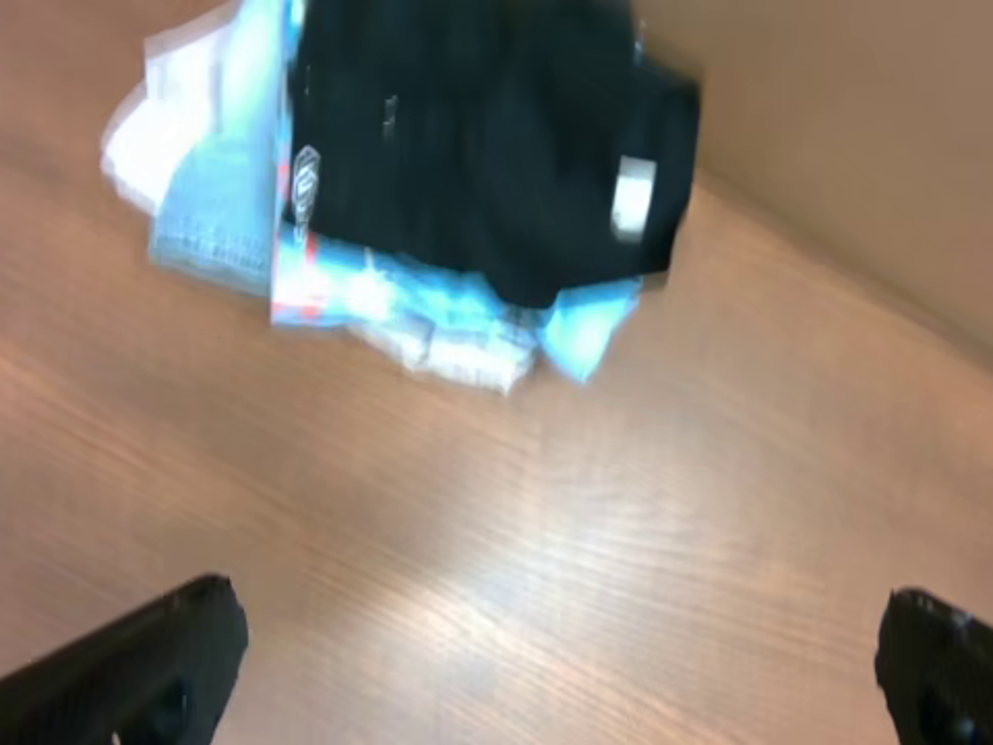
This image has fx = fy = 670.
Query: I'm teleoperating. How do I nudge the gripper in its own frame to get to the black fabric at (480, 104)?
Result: left: 4.5 centimetres, up: 4.3 centimetres, forward: 32.6 centimetres
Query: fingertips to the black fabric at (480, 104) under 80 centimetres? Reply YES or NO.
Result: YES
